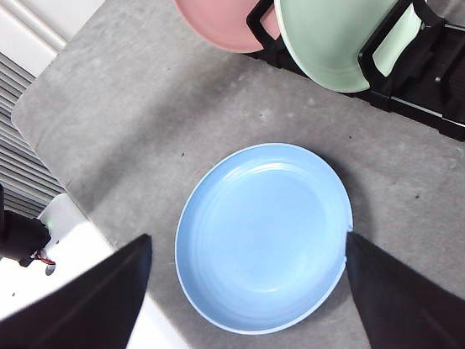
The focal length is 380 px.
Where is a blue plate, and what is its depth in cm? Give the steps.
Location: (266, 223)
Opposite edges: (244, 333), (281, 144)
Size in pixels = √((281 − 244)² + (333 − 144)²) = 193 px
Actual size ≈ 19.2 cm
Distance = focal length × actual size ÷ size in pixels = 380 × 19.2 ÷ 193 = 37.8 cm
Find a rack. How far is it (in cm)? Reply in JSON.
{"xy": [446, 83], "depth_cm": 33.7}
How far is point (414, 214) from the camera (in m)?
0.35
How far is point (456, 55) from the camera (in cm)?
32.7
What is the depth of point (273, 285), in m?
0.37
